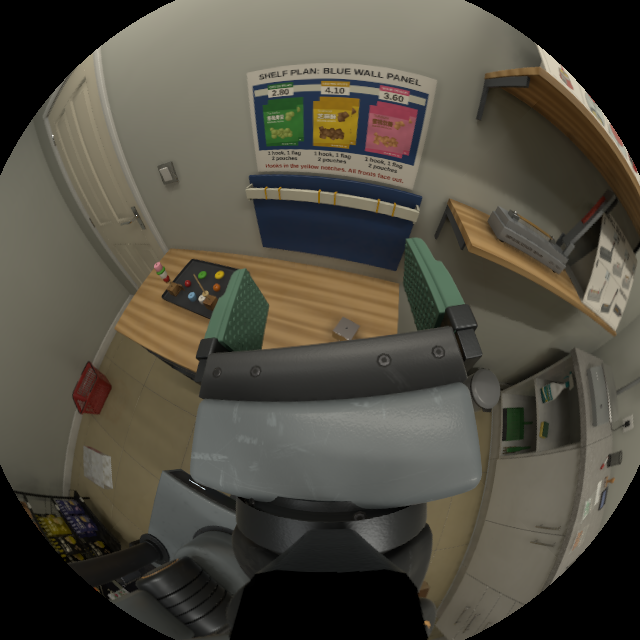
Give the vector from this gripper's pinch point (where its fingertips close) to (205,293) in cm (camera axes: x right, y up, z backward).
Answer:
(-36.3, 5.5, -46.4)

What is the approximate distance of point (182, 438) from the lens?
1.06 metres

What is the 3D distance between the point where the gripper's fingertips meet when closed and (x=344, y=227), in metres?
0.52

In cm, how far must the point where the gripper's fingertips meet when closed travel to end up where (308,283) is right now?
59.0

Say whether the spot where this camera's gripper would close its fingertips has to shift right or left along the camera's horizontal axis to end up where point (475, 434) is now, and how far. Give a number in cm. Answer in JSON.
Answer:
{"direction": "right", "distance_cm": 3.8}

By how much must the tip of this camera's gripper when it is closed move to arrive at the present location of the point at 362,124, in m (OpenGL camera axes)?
(0.089, 0.406, -0.193)

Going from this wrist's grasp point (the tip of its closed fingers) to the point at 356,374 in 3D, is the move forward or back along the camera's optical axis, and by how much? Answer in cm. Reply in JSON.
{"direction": "back", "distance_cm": 6.7}

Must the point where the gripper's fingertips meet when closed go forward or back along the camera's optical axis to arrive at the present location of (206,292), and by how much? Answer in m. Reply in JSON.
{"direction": "forward", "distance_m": 0.467}

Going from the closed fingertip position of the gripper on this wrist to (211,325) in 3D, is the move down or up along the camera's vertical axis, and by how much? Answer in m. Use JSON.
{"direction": "down", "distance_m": 0.031}

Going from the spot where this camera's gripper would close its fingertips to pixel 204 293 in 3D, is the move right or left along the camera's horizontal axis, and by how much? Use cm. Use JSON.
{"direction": "left", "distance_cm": 36.8}

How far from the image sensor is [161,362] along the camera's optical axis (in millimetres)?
1344

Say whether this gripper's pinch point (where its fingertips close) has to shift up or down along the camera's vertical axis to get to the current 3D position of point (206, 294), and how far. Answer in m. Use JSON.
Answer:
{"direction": "up", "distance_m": 0.051}

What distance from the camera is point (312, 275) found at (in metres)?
0.73

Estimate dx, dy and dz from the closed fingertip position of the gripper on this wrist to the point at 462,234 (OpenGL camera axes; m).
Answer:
(0.286, 0.147, -0.211)

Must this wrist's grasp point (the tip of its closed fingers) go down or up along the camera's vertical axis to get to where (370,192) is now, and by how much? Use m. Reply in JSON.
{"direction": "up", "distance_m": 0.298}

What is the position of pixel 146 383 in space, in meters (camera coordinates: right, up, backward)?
(-1.389, -0.508, -1.240)

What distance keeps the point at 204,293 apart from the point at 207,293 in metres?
0.01

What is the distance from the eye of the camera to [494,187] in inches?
12.86
